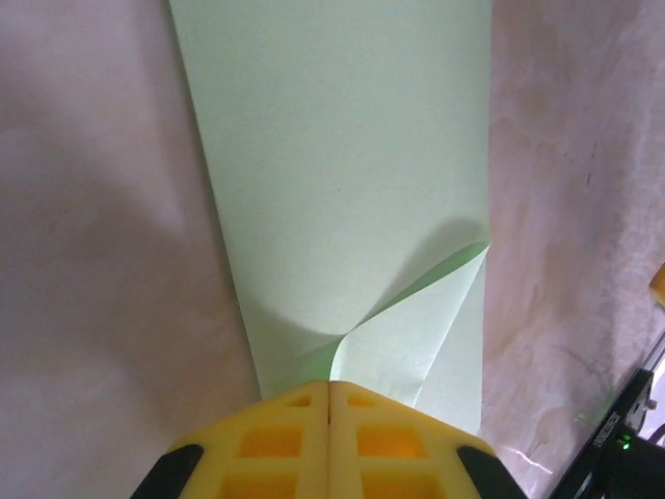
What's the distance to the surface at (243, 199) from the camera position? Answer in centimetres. 8.3 centimetres
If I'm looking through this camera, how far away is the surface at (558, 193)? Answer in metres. 0.178 metres
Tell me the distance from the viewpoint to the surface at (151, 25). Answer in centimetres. 6.5 centimetres
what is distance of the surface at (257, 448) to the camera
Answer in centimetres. 7.2 centimetres
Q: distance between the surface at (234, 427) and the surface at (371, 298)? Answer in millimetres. 55 millimetres
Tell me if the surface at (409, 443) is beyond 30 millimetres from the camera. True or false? true
